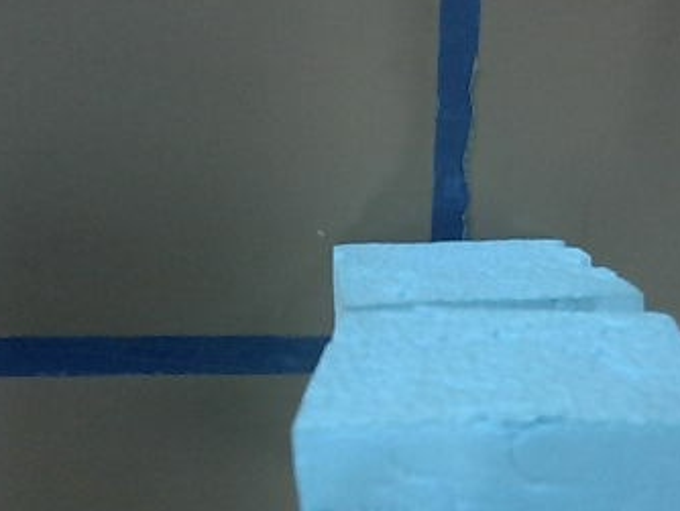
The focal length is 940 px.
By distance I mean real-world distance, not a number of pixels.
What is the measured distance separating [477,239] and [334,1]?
67mm

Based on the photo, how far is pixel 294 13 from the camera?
0.224 metres

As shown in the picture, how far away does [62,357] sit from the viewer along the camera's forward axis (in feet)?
0.779

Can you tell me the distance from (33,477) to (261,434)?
0.185 feet

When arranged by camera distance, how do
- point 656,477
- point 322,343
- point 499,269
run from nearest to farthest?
point 656,477 → point 499,269 → point 322,343

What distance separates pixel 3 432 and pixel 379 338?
125 millimetres

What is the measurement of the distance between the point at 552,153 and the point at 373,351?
102mm

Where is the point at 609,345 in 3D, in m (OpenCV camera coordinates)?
(0.045, 0.015, 0.154)

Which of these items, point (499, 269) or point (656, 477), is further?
point (499, 269)

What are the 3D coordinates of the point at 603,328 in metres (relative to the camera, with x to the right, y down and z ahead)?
(0.046, 0.013, 0.163)

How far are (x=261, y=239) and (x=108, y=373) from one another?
5.0cm

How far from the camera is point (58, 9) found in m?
0.222

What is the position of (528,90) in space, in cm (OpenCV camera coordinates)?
(4.6, -4.1, 22.9)

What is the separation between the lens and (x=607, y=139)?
0.232m

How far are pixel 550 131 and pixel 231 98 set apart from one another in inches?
3.08

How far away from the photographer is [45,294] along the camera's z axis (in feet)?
0.769

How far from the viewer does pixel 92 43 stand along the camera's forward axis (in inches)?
8.82

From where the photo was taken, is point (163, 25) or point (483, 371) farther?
point (163, 25)

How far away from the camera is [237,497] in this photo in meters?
0.246

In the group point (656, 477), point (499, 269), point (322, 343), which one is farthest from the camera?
point (322, 343)

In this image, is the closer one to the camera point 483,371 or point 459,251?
point 483,371

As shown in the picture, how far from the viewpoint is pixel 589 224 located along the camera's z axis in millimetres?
236

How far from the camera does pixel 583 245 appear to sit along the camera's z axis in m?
0.237
